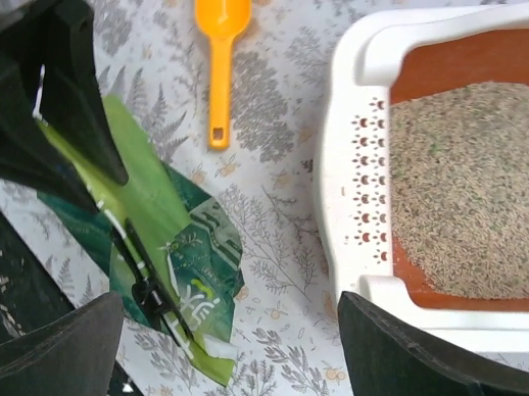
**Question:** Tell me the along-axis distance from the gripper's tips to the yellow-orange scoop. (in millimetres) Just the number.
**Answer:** 366

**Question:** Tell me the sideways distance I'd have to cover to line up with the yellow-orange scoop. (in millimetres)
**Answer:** 11 to the left

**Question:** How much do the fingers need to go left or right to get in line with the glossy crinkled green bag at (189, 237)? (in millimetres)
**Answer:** 36 to the left

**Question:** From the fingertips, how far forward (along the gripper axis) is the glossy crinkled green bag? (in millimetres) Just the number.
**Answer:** 139

